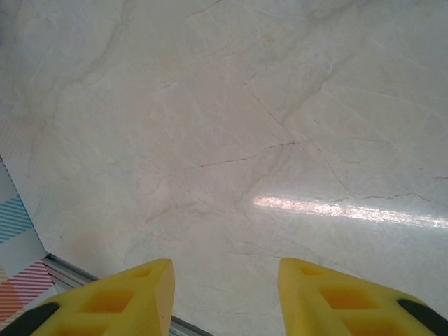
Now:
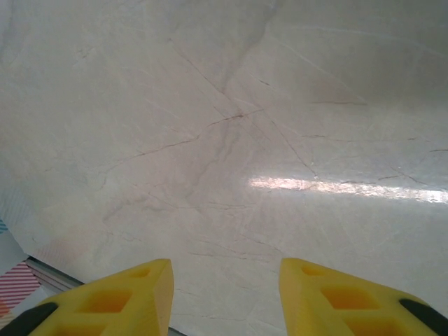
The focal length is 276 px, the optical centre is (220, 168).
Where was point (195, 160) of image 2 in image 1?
[249, 174]
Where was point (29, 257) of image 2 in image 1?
[47, 256]
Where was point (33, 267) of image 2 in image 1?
[50, 266]
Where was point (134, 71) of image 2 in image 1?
[208, 102]
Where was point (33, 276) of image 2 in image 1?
[48, 275]
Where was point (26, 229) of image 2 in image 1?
[55, 228]
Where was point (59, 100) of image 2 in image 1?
[130, 117]
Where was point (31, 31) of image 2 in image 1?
[120, 63]
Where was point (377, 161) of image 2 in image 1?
[395, 182]
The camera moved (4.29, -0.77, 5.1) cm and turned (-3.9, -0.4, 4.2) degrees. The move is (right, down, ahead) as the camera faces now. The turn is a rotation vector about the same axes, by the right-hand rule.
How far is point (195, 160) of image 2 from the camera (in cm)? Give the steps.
Same point in image 1: (249, 174)
Lens distortion: small
With the camera's turn undone = (249, 174) rotated by (3.9, 0.4, -4.2) degrees = (251, 153)
Shift in x = 251 - 195 = 56 px
Pixels from centre = 251 - 220 = 31 px
Depth = (focal length * move right - pixels from centre * move ahead) / shift = (276 * 4.29 - 31 * 5.1) / 56 = (1184.04 - 158.1) / 56 = 1025.94 / 56 = 18.3 cm
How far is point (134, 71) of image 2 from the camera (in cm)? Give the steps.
Same point in image 1: (208, 102)
Lens distortion: small
With the camera's turn undone = (208, 102) rotated by (3.9, 0.4, -4.2) degrees = (204, 83)
Shift in x = 204 - 134 = 70 px
Pixels from centre = 204 - 220 = -16 px
Depth = (focal length * move right - pixels from centre * move ahead) / shift = (276 * 4.29 - (-16) * 5.1) / 70 = (1184.04 - (-81.6)) / 70 = 1265.64 / 70 = 18.1 cm
